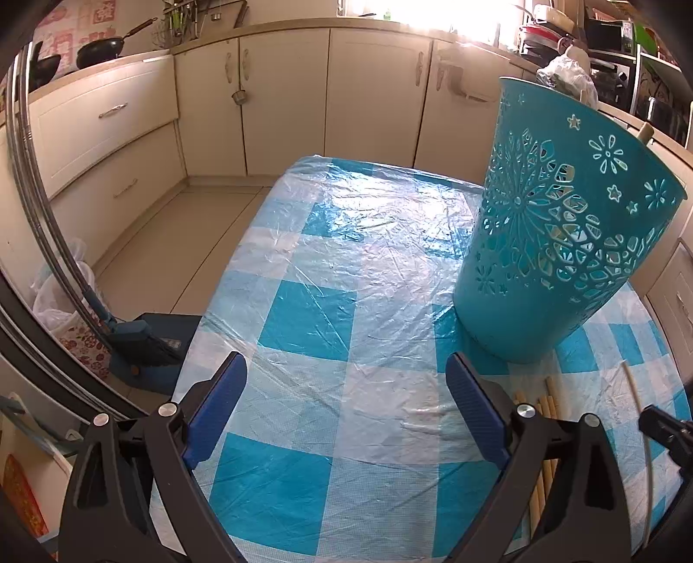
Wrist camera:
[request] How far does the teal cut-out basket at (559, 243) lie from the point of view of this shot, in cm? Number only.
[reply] 9.1
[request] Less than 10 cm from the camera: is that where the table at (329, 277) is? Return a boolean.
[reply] false
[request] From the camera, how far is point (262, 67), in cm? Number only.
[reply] 74.7
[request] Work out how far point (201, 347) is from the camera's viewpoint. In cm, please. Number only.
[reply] 14.6
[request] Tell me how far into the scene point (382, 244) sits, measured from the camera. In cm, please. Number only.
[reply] 22.9
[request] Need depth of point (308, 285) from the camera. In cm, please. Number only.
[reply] 19.0
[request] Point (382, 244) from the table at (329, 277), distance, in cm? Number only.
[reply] 6.1
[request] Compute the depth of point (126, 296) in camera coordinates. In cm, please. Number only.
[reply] 69.1
